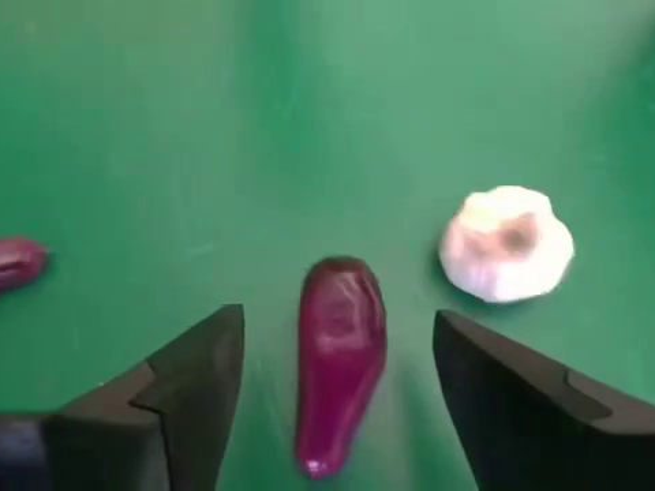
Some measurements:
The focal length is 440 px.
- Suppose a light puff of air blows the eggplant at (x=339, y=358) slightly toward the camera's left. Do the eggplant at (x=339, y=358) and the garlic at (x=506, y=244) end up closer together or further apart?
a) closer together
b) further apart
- b
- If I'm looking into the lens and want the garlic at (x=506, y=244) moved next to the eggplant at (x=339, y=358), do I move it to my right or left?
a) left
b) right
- b
